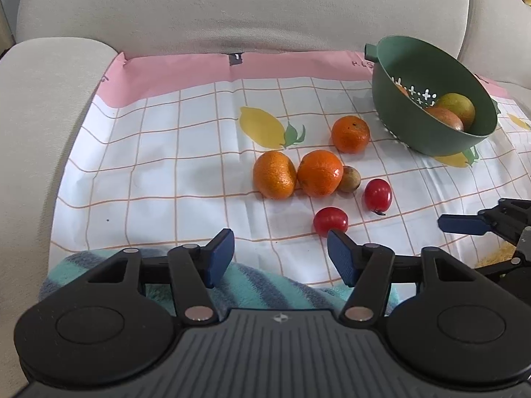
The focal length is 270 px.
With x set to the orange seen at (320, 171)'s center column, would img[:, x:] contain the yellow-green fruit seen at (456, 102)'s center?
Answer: yes
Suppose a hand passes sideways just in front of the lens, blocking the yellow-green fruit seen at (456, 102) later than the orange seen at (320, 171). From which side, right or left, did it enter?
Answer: left
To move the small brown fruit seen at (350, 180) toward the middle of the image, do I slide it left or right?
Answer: left
